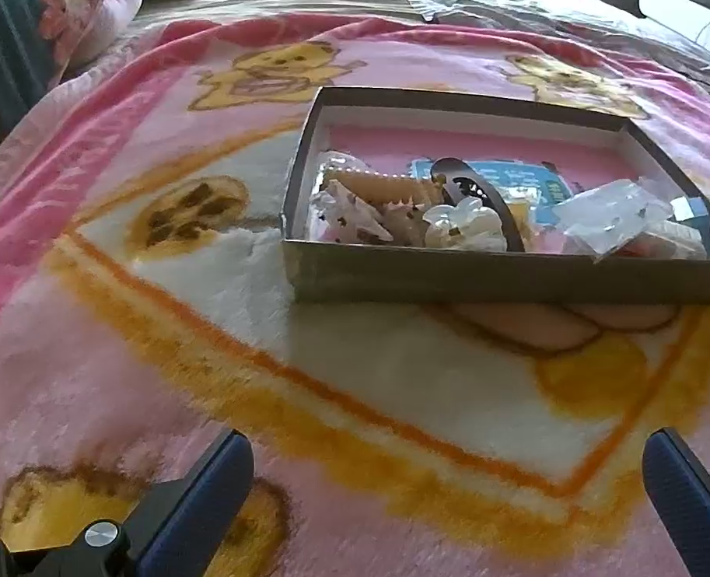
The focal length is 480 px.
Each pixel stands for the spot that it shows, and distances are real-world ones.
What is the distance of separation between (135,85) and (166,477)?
1.714ft

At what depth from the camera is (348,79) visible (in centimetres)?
51.7

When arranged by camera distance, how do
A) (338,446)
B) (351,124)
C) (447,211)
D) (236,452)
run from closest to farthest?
1. (236,452)
2. (338,446)
3. (447,211)
4. (351,124)

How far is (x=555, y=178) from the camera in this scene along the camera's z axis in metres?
0.357

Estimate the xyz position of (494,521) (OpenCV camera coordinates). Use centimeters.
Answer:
(5.1, 9.0, 16.4)

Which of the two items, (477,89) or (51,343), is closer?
(51,343)

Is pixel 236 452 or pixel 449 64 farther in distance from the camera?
pixel 449 64

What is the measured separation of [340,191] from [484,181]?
0.105 m

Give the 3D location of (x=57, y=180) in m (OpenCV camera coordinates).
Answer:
(-0.285, -0.101, 0.382)

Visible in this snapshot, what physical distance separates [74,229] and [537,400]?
34.4 cm

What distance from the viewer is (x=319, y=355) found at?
0.765 ft

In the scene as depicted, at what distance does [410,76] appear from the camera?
1.732ft

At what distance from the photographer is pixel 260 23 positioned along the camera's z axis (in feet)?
2.065

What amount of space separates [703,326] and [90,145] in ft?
1.817

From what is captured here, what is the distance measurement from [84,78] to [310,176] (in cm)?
40.2

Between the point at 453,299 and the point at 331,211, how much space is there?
82 millimetres

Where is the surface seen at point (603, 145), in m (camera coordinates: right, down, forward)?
(0.241, -0.146, 0.416)

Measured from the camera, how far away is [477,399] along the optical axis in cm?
21.2

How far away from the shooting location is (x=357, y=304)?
26.0 centimetres

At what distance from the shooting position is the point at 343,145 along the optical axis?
39.1 centimetres

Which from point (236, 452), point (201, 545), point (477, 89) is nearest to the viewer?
point (201, 545)

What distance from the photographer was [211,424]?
0.203 m

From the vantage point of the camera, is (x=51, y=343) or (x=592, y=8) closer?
(x=51, y=343)
